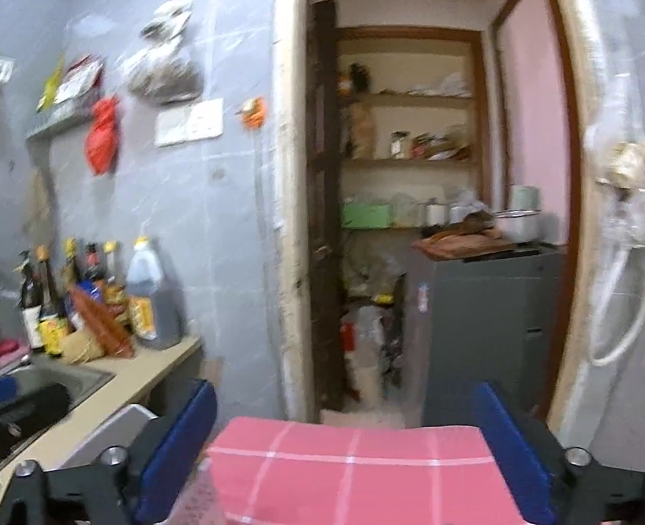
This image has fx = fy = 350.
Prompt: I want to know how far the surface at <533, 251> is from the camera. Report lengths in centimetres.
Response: 106.1 cm.

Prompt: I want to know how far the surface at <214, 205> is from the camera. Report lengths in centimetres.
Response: 75.0 cm.

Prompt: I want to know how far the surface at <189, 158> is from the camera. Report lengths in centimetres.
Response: 73.9 cm.

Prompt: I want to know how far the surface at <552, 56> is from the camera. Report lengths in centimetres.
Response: 94.8 cm.

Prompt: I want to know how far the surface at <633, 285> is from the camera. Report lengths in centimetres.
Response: 57.8 cm.

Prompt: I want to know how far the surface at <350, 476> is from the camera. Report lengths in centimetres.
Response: 35.6 cm.

